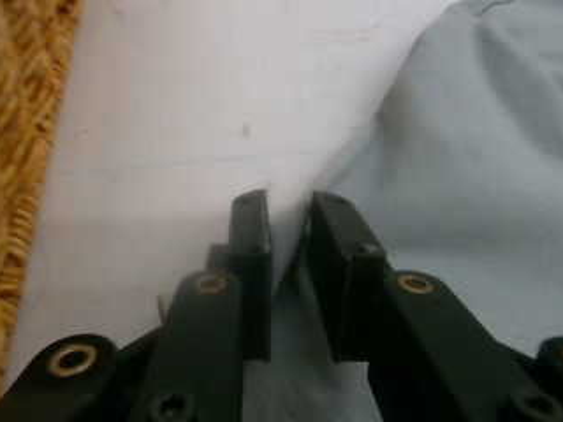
**Depth to the spot at pixel (247,247), please. Give it in centimetres. Number only.**
7.7

**Depth to the spot at pixel (120,80), please. Give it in centimetres. Number only.**
15.0

**Depth to the spot at pixel (562,210), please. Give it in centimetres. Number only.**
9.8

**Depth to the spot at pixel (500,234), please. Give it in centimetres. Number only.**
9.7

**Depth to the spot at pixel (518,160), please. Give it in centimetres. Number only.**
10.7

